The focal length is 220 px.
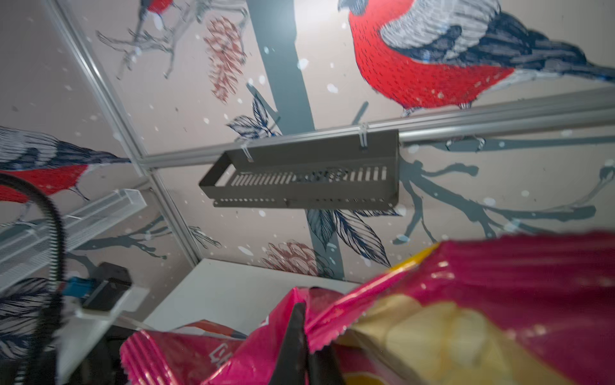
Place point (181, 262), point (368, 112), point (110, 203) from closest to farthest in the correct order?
point (368, 112)
point (110, 203)
point (181, 262)

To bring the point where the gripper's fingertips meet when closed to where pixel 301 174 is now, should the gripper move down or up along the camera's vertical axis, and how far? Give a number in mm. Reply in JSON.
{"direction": "up", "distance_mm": 82}

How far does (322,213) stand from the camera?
593 millimetres

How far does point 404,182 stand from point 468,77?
20.2cm

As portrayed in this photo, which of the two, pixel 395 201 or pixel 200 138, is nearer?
pixel 395 201

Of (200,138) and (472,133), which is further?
(200,138)

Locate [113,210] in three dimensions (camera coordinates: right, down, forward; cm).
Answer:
(-54.9, 5.8, 61.3)

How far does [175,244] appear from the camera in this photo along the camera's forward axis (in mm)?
856

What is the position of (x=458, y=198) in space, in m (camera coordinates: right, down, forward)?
(0.309, 0.017, 0.439)

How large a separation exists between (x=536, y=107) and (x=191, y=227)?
98.6 centimetres

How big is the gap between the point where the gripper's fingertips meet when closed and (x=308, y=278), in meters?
0.623

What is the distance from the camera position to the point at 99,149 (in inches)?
25.61

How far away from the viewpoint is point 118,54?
0.592 metres

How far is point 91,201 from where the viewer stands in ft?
2.079

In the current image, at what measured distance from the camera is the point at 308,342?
7.2 cm

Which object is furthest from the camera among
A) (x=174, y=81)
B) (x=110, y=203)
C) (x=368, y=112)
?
(x=110, y=203)

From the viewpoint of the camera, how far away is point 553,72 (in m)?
0.307

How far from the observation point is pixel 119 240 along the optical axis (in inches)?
27.36

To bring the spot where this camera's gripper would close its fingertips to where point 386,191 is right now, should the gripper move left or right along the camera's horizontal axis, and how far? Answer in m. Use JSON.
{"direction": "right", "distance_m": 0.116}

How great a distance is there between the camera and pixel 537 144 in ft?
1.150

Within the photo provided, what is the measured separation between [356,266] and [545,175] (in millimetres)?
434

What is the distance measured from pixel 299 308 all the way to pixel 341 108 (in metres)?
0.422

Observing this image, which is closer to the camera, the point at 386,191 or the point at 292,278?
the point at 386,191

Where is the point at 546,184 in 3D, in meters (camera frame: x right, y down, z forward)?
(0.412, -0.007, 0.370)

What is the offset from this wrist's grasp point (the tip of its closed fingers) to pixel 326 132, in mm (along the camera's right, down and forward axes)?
(41, -154, 332)

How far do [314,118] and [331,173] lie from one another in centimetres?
12.8

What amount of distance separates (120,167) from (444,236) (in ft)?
3.125
